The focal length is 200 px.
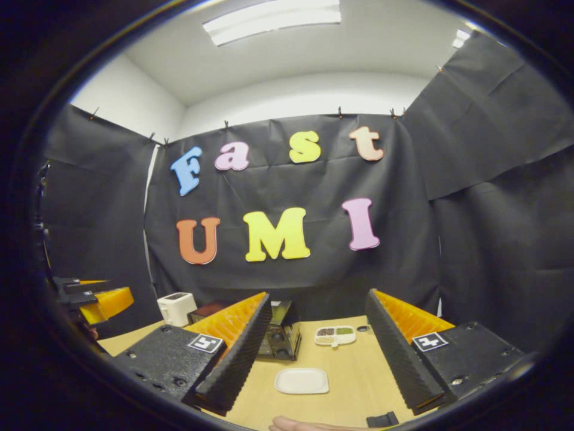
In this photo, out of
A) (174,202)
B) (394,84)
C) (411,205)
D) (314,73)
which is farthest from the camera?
(314,73)

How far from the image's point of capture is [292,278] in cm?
99.9

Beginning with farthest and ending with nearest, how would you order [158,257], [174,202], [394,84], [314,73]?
[314,73], [394,84], [174,202], [158,257]

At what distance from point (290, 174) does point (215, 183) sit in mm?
513

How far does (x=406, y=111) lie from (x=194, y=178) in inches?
66.86

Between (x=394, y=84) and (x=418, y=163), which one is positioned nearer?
(x=418, y=163)

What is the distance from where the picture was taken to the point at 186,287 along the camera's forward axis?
1050mm

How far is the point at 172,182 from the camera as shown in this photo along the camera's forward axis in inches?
51.77

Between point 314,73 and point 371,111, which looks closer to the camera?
point 371,111

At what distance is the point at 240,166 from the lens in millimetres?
1248

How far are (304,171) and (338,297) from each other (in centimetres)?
86.4

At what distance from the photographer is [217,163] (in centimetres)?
128.7

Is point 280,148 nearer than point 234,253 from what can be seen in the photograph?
No

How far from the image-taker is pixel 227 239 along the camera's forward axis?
1117 mm

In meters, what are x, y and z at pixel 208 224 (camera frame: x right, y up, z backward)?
(-0.498, -0.059, -1.159)

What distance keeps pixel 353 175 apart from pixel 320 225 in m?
0.403

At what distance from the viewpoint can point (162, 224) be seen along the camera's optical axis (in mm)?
1192

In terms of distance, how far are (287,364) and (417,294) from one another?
2.669 feet

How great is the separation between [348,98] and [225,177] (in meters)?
1.588

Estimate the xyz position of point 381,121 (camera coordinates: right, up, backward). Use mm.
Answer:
(700, 844, -1217)

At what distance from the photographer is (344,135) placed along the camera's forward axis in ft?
4.098

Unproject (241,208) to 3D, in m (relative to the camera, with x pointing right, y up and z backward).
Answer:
(-0.281, 0.048, -1.165)

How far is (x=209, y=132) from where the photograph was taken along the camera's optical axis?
55.96 inches
